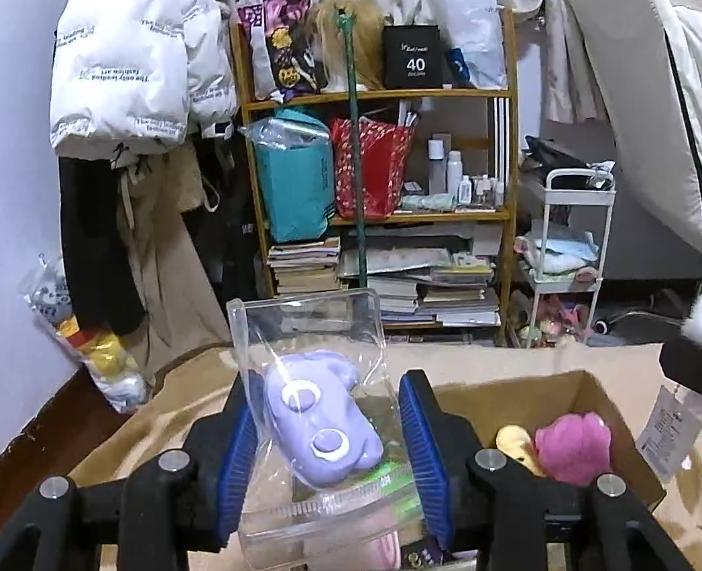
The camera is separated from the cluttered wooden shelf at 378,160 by 1000 millimeters.
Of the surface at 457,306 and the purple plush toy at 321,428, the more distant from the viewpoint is the surface at 457,306.
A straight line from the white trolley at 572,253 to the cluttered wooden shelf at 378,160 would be 556 millimeters long.
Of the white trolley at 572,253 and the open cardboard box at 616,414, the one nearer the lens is the open cardboard box.
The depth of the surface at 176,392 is 525 millimeters.
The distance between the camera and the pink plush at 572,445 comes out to 274 millimeters.
